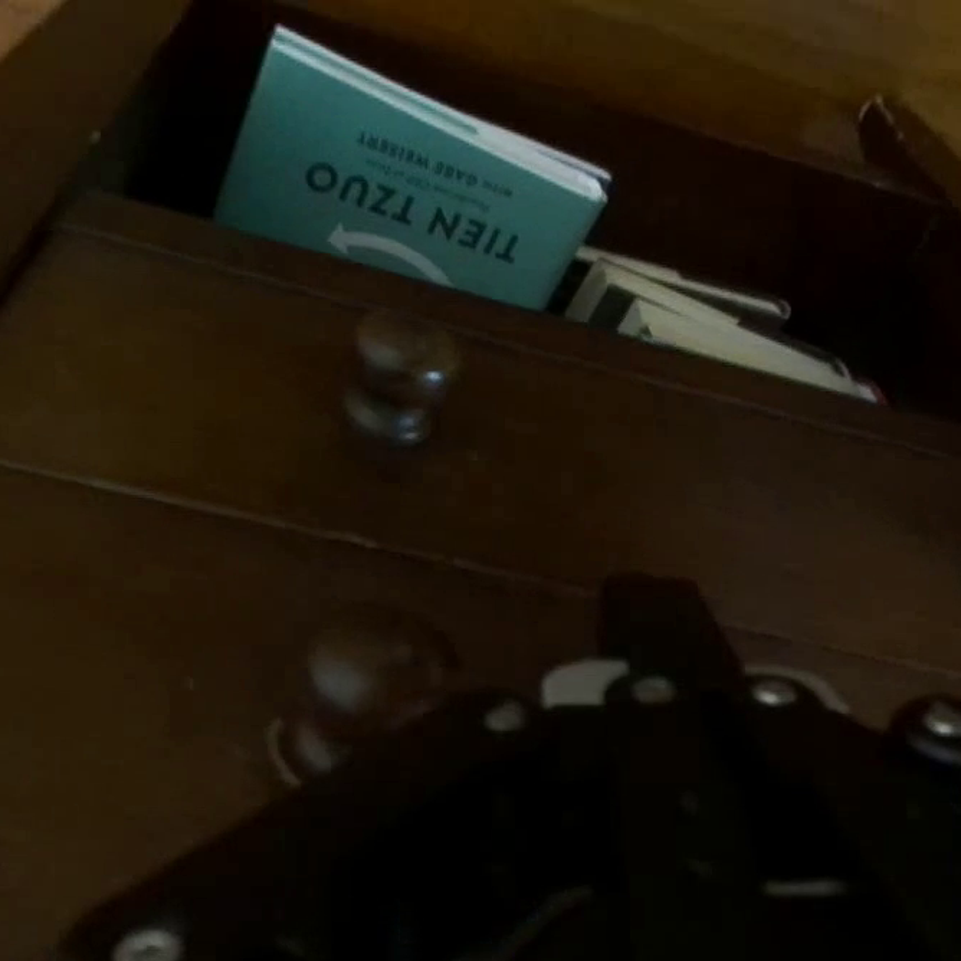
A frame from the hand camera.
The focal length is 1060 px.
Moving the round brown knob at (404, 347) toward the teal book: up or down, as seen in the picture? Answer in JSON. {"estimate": "up"}
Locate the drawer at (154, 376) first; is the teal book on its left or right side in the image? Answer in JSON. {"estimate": "right"}
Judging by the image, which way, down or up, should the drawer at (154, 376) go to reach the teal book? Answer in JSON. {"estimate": "up"}
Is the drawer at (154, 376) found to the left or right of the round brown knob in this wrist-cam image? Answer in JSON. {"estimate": "left"}
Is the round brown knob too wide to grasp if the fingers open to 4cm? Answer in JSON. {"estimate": false}
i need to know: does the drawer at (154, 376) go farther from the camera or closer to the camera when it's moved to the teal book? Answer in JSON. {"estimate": "farther"}
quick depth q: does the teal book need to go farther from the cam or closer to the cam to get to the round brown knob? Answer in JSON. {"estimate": "closer"}
